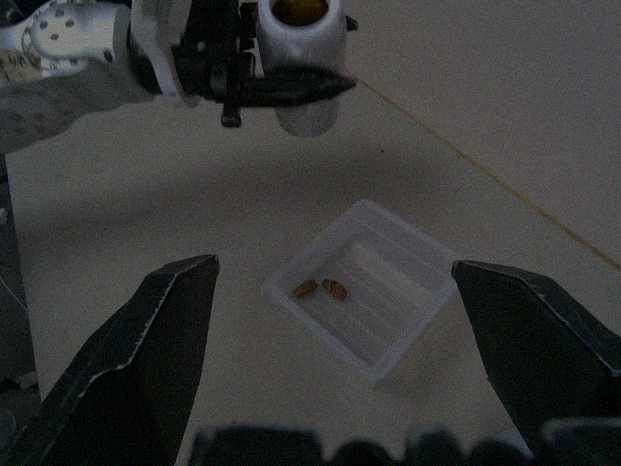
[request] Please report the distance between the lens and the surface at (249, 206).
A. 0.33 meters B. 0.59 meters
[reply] A
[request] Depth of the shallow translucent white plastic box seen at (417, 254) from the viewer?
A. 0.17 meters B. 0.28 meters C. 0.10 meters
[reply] B
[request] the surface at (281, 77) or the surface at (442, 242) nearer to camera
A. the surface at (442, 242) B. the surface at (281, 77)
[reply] B
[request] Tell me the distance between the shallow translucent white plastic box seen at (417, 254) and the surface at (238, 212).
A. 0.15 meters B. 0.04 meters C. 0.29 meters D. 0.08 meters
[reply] A
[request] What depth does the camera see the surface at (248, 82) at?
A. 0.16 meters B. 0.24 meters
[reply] B
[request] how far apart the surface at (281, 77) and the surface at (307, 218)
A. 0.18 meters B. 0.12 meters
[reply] B
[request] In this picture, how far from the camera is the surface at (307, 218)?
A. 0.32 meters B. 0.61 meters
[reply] A
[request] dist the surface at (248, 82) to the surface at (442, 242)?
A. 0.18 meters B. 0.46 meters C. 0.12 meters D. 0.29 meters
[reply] A
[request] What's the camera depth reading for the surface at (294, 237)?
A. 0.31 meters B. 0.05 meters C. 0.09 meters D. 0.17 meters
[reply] A
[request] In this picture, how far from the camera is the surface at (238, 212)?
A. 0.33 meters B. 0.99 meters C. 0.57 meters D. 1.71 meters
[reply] A
